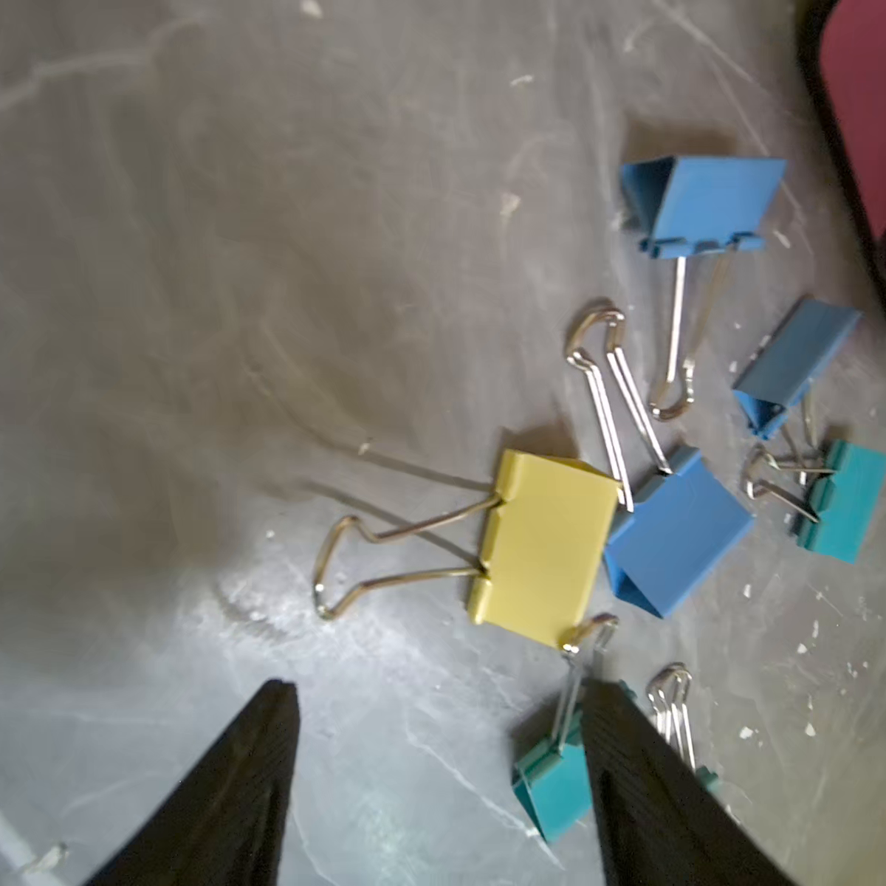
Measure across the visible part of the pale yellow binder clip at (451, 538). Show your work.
Real size ~ 7.7 cm
Opposite edges: (335, 525), (600, 556)
Size in the image = sqrt((600 - 335)**2 + (556 - 525)**2) = 267 px
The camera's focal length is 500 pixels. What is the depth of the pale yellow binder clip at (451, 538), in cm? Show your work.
Distance from the camera = focal length * real size / size in the image = 500 * 7.7 / 267 = 14.4 cm
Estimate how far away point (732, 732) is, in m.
0.256
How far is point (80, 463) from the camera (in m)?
0.101
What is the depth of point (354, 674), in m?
0.142
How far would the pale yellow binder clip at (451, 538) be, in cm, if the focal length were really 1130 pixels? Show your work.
Distance from the camera = focal length * real size / size in the image = 1130 * 7.7 / 267 = 32.6 cm
